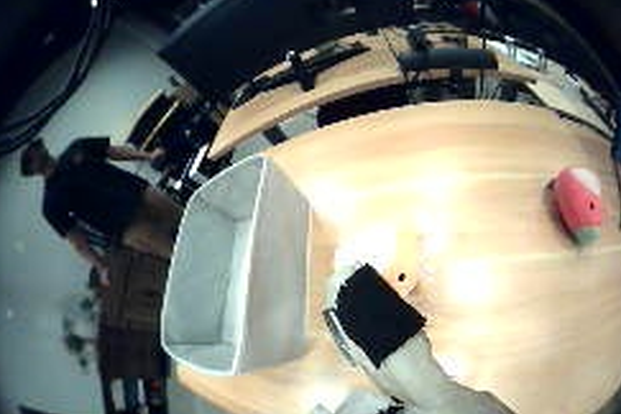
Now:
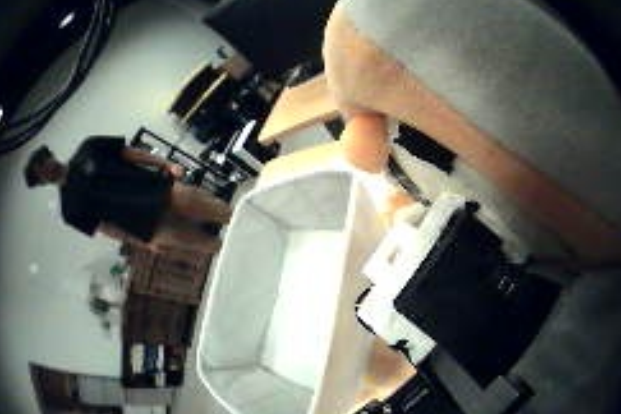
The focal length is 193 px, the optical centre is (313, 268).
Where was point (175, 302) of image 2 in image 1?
[146, 333]
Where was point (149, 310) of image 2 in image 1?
[123, 343]
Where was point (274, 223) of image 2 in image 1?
[221, 214]
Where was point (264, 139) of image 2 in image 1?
[214, 153]
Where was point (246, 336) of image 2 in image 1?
[204, 314]
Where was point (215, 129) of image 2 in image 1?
[171, 156]
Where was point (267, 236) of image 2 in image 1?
[215, 224]
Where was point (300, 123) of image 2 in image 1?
[244, 134]
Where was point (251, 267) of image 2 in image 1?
[204, 251]
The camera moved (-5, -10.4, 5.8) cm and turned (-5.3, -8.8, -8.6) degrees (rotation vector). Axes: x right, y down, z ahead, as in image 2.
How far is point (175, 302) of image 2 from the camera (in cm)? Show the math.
Same point in image 1: (146, 333)
Lens distortion: too large to triangulate
Estimated depth ~ 192.2 cm
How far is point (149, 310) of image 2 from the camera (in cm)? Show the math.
Same point in image 1: (123, 343)
Lens distortion: too large to triangulate
Estimated depth ~ 166.1 cm
